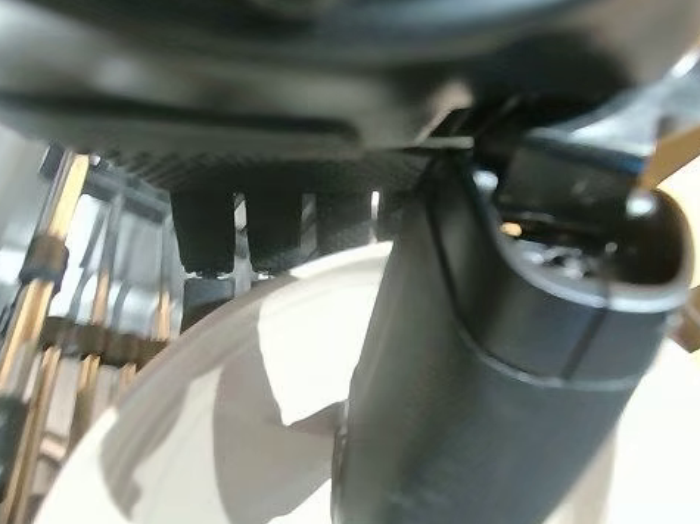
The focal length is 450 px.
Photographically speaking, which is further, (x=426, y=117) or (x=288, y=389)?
(x=288, y=389)

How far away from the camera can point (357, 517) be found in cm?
8.0

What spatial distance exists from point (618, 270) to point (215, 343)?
0.273 feet

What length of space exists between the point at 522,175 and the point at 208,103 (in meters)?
0.038

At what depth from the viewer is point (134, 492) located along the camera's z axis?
10.8 cm

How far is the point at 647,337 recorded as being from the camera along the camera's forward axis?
5.4 centimetres

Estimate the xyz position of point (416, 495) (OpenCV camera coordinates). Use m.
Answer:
(0.011, 0.037, 0.069)

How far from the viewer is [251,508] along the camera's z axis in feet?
0.418

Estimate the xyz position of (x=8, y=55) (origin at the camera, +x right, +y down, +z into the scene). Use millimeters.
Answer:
(-34, -21, 46)

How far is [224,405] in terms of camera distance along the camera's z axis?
0.116m

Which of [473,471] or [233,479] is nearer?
[473,471]

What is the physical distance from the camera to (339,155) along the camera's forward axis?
6.5cm

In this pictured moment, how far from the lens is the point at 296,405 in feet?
0.412

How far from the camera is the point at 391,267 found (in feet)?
0.226

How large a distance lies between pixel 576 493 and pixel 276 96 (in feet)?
0.626

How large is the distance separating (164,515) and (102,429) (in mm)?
37

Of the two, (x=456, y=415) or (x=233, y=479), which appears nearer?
(x=456, y=415)

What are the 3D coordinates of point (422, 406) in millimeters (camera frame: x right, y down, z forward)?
(10, 21, 63)

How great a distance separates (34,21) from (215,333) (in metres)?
0.072

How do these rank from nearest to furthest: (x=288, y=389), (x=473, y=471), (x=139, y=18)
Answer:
(x=139, y=18), (x=473, y=471), (x=288, y=389)

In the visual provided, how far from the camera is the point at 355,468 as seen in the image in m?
0.080

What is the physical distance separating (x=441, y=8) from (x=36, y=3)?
3.7cm

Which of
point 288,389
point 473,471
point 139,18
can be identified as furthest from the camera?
point 288,389
